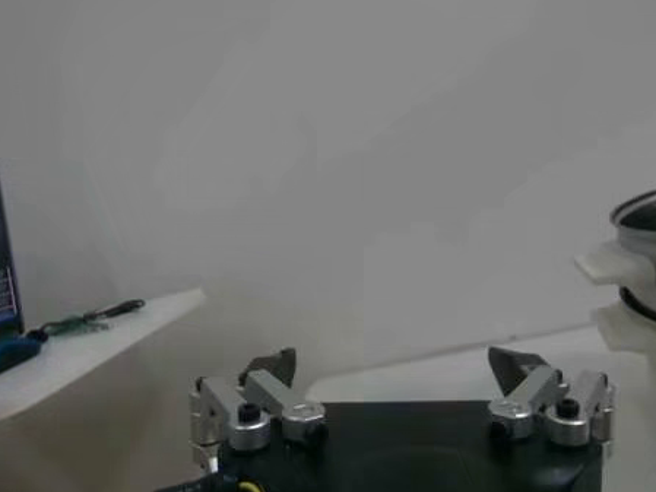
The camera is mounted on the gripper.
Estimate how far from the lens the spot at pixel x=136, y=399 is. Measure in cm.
95.5 centimetres

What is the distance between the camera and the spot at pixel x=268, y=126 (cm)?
78.9 centimetres

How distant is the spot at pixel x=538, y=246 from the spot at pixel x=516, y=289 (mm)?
77 millimetres

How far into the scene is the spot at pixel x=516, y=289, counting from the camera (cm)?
73.7 centimetres

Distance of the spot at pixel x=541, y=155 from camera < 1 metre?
yes

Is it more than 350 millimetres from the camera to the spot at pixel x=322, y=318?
yes

